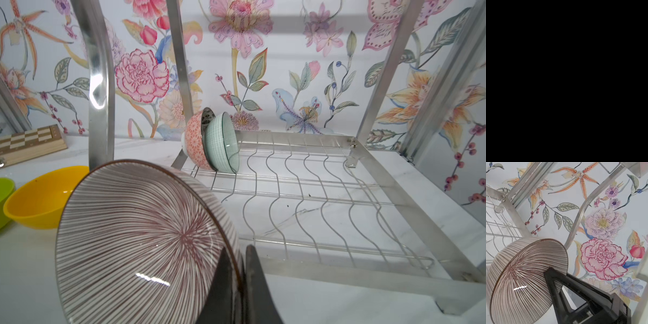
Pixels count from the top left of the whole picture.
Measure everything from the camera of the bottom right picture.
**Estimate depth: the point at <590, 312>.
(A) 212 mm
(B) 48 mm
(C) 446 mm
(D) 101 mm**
(A)

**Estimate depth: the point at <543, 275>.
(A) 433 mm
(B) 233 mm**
(B)

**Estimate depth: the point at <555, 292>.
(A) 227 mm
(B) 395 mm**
(A)

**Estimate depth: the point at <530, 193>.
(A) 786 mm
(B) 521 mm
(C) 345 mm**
(A)

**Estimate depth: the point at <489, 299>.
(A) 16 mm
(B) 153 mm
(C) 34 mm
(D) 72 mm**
(B)

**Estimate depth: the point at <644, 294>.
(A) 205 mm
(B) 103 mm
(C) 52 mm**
(A)

